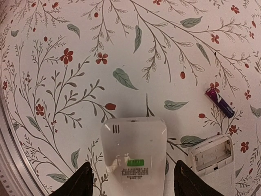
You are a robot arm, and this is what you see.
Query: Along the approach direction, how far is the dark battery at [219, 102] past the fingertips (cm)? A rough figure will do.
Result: 5
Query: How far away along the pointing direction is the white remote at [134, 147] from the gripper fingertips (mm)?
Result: 30
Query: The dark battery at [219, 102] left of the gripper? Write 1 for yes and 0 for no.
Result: 0
